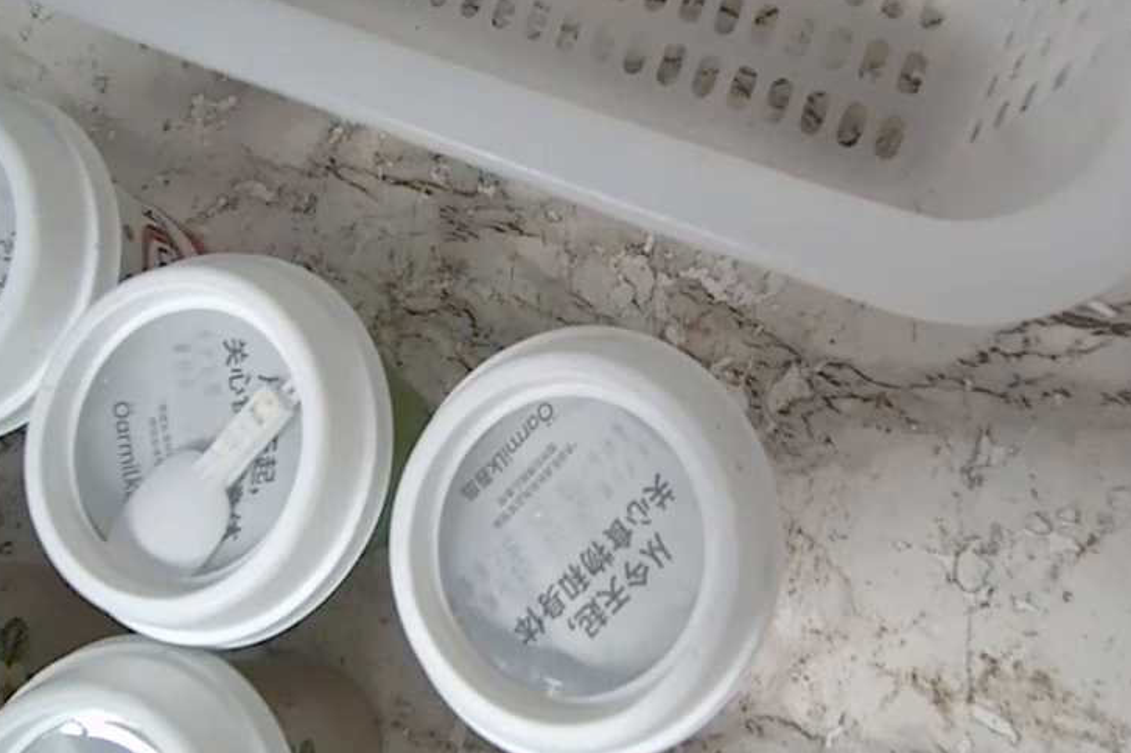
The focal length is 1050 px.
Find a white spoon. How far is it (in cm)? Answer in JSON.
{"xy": [171, 520], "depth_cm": 20.1}
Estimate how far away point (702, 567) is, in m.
0.18
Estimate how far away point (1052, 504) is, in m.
0.24
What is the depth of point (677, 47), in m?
0.27
